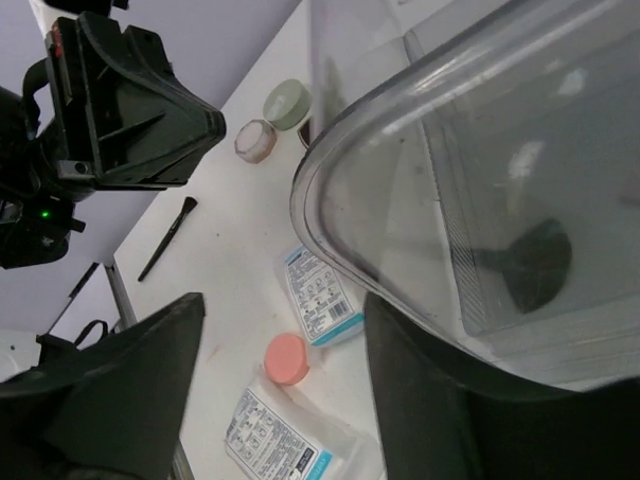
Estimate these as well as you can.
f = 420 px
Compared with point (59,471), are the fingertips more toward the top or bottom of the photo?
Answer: top
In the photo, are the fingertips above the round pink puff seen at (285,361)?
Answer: yes
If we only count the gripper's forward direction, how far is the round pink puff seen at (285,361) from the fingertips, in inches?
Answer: 4.5
